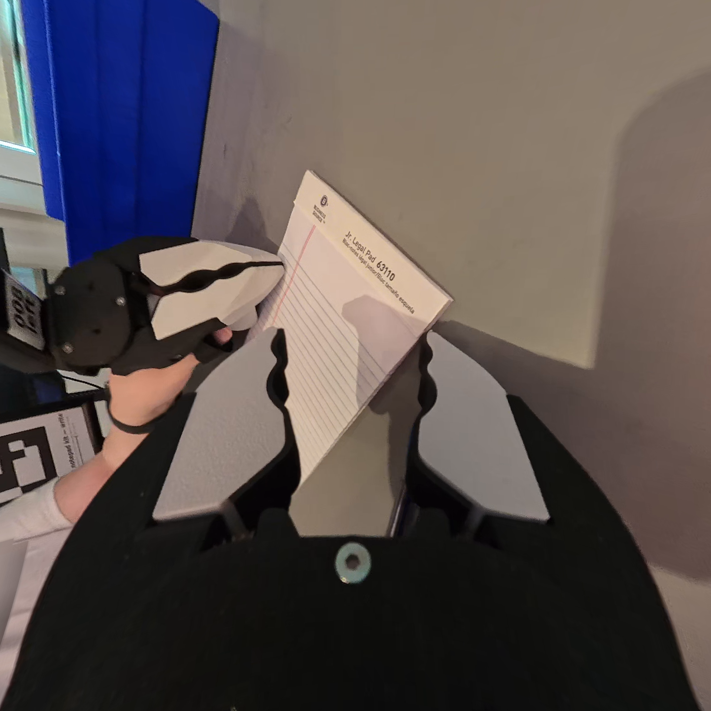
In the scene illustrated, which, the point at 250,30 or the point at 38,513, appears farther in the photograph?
the point at 38,513

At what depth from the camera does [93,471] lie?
1.210ft

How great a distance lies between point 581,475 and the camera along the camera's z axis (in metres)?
0.067

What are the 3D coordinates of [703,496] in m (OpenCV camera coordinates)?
(0.103, 0.042, 0.088)

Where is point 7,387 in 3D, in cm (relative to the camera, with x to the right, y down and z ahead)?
(-165.0, 15.2, 141.5)

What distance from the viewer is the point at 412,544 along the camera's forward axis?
51 millimetres

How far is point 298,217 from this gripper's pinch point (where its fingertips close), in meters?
0.108

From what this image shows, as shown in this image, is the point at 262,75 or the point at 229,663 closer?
the point at 229,663

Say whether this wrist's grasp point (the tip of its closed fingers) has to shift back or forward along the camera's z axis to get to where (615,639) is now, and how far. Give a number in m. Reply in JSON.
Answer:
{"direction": "back", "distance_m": 0.098}

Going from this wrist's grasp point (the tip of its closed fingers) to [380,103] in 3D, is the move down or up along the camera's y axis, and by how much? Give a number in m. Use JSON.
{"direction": "up", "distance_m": 0.115}

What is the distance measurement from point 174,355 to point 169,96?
22.5 centimetres

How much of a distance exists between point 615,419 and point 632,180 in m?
0.076

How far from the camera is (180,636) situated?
0.134 feet

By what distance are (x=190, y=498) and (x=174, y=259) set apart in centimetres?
18.8

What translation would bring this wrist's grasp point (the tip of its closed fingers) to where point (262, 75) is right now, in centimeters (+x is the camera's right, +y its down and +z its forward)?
(-6.5, -18.7, 6.8)

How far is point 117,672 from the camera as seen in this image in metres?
0.038

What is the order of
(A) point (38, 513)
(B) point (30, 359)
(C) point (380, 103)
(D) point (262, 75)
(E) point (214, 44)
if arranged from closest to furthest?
(C) point (380, 103) < (B) point (30, 359) < (D) point (262, 75) < (E) point (214, 44) < (A) point (38, 513)

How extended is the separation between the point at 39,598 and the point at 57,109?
1.022ft

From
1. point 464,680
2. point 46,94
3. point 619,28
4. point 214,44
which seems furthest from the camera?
point 46,94

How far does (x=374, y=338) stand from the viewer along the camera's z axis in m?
0.168

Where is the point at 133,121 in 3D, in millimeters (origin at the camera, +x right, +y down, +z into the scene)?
(-180, -189, 241)

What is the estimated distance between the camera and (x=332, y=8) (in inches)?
6.37

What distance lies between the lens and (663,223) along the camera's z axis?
0.288 ft

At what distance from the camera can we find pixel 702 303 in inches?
3.32

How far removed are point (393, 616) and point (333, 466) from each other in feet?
0.555

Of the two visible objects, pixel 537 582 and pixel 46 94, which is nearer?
pixel 537 582

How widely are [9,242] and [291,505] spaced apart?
2.816m
